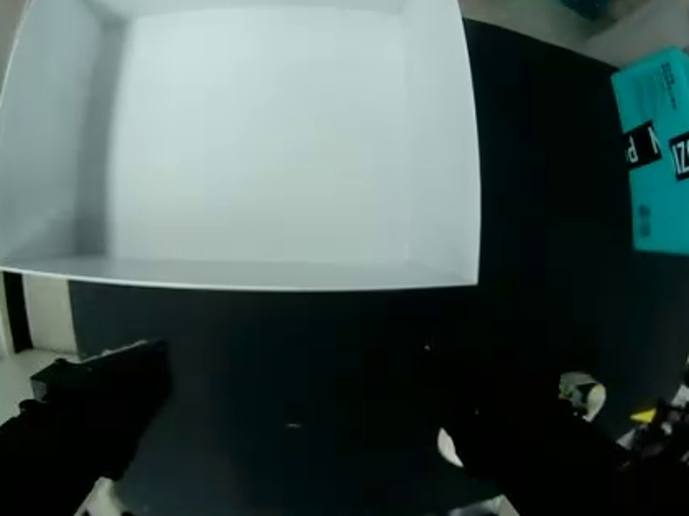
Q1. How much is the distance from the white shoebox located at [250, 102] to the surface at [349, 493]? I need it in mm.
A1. 490 mm

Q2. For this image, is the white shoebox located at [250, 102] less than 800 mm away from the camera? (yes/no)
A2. yes

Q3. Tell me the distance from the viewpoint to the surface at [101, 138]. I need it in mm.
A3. 301 mm

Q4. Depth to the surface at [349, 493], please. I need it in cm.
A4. 38.7 cm

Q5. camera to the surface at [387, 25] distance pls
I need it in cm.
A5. 33.3 cm

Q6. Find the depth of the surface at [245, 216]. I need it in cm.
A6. 33.4 cm

